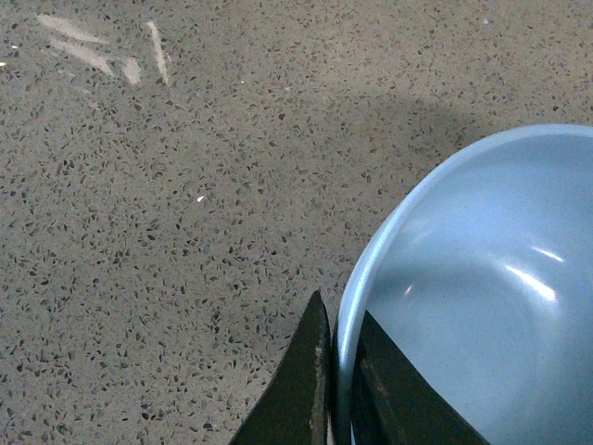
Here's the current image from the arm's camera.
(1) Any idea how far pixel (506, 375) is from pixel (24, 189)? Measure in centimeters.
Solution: About 19.2 centimeters, straight-line.
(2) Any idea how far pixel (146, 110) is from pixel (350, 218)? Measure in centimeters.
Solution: About 9.7 centimeters, straight-line.
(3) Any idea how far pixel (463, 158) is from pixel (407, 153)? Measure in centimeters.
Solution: About 7.7 centimeters, straight-line.
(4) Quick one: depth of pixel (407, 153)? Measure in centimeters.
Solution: Around 15.9 centimeters.
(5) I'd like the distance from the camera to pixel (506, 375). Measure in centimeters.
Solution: Roughly 12.6 centimeters from the viewpoint.
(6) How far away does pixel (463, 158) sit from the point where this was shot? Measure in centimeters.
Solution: 8.5 centimeters, roughly.
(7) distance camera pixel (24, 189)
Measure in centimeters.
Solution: That's 14.5 centimeters.
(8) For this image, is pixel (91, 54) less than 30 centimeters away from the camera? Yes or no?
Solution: yes
